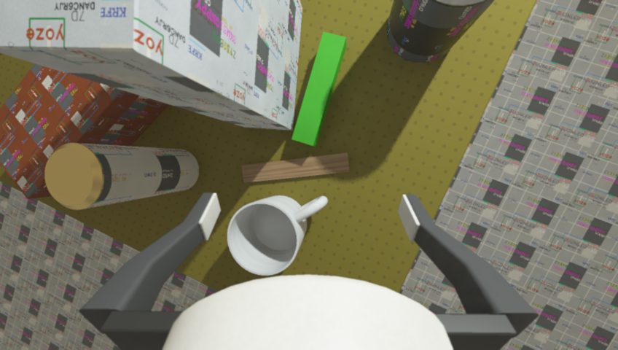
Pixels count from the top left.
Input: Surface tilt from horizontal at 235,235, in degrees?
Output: Approx. 88°.
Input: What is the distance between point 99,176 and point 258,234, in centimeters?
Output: Approx. 16.7 cm.
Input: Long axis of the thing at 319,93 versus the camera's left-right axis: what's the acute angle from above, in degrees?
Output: Approx. 73°.
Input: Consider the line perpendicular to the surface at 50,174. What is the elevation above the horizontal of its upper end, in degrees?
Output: Approx. 90°.
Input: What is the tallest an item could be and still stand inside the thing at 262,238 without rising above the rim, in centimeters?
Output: Approx. 5.7 cm.
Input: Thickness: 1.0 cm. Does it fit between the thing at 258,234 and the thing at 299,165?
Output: Yep.
